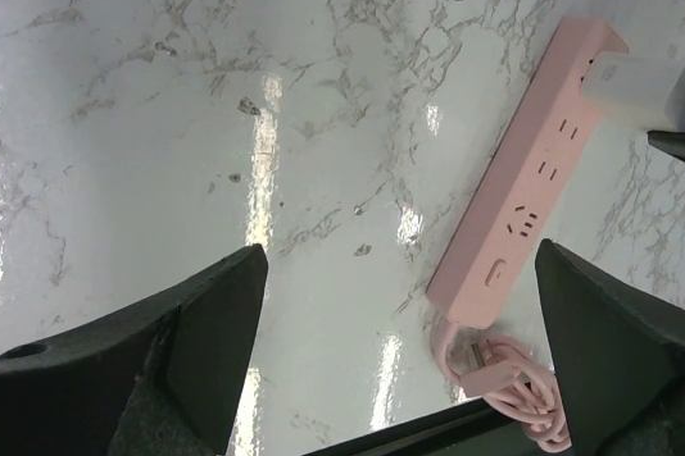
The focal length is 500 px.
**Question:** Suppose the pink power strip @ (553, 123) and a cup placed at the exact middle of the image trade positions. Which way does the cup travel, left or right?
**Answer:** right

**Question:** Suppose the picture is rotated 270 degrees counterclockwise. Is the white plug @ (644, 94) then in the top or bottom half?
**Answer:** bottom

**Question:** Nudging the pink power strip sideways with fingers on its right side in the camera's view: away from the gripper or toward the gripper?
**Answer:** toward the gripper

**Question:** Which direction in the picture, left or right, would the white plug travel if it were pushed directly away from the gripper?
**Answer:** right

